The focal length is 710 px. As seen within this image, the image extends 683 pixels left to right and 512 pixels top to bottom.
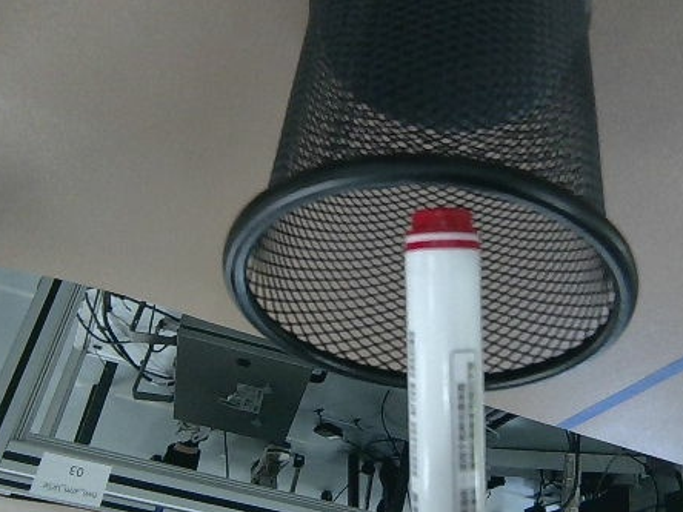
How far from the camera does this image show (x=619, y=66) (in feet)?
0.756

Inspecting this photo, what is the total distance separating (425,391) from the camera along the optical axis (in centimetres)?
13.6

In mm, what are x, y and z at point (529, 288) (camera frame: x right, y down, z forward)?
(52, 9, 195)

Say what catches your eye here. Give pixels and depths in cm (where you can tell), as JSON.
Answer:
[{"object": "black mesh cup", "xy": [436, 51]}, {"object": "red pen", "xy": [445, 422], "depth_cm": 13.4}]

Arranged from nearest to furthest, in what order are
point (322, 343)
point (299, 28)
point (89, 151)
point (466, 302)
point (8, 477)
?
1. point (466, 302)
2. point (322, 343)
3. point (299, 28)
4. point (89, 151)
5. point (8, 477)

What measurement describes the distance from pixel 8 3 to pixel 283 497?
0.890 metres

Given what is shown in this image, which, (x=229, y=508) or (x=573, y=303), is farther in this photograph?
(x=229, y=508)

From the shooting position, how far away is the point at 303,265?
205mm

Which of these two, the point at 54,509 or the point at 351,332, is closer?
the point at 351,332

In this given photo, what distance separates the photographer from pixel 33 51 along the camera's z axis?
26.8 centimetres

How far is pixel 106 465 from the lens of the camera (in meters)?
0.970

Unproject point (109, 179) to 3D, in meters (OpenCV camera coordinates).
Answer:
(-0.101, -0.034, 0.324)

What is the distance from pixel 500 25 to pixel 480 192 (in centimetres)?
5.5

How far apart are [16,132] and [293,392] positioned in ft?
5.019

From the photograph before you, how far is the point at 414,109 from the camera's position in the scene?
0.527 feet

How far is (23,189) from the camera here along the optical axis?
13.40 inches

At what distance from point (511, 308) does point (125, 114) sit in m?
0.173

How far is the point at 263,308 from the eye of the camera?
0.192m
